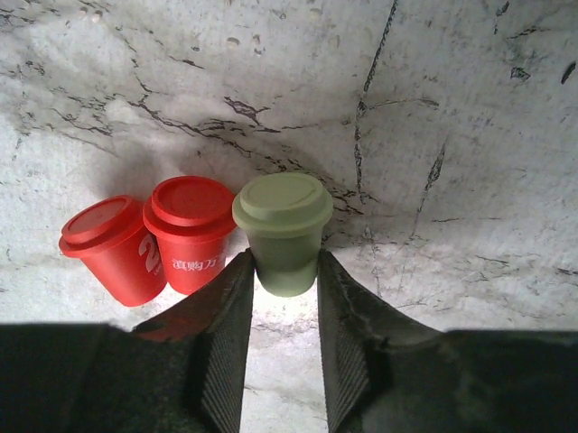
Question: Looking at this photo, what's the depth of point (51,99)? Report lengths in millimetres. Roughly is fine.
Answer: Around 148 mm

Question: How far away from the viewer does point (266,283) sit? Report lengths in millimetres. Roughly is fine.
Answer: Around 142 mm

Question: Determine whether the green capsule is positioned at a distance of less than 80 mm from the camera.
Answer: No

